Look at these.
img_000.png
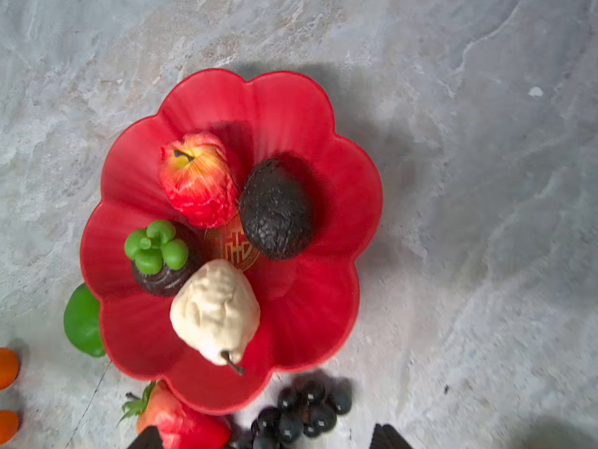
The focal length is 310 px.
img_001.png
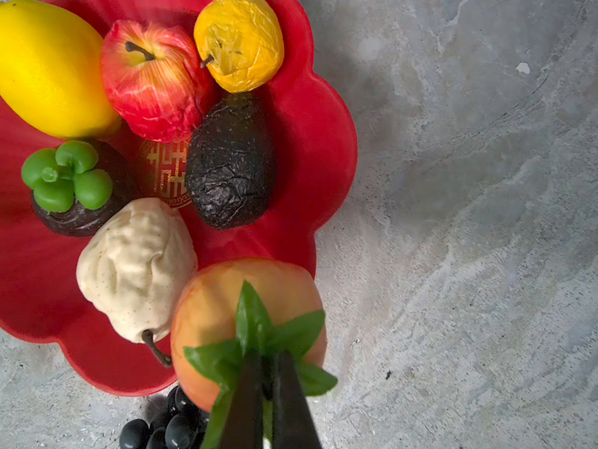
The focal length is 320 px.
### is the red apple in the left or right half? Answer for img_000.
left

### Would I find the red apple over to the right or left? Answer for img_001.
left

